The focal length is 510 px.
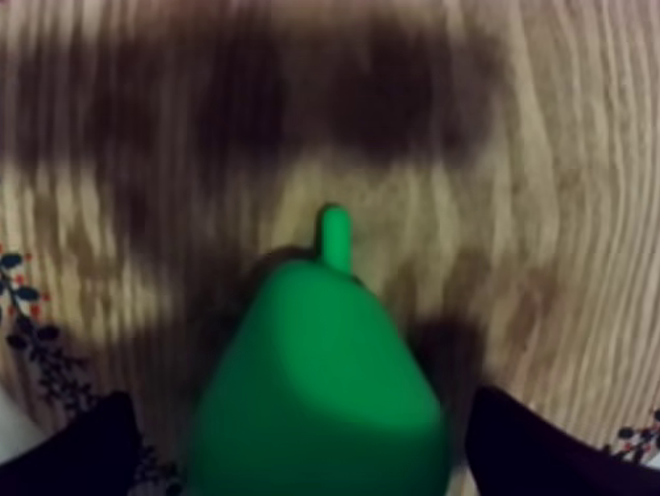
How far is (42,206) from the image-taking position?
0.445 ft

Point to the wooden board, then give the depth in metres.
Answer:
[181, 131], 0.135 metres

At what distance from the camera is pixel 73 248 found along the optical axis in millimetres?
140

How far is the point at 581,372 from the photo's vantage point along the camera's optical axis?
15.8cm

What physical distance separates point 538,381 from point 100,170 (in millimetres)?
155

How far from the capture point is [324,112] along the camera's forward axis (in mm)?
136

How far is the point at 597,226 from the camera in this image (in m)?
0.15

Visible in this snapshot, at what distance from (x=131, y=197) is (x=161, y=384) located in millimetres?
60

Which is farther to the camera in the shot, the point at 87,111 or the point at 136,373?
the point at 136,373

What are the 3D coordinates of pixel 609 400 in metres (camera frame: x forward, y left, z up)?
(0.160, -0.102, -0.054)

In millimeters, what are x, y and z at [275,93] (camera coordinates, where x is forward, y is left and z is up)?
(134, 14, 42)

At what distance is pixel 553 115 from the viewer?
0.14 m

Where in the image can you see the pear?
[311,384]

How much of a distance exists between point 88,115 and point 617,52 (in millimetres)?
161

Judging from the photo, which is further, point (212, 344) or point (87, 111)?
point (212, 344)

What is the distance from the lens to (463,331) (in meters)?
0.15

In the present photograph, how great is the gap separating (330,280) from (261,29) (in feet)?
0.23

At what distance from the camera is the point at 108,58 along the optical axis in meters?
0.13
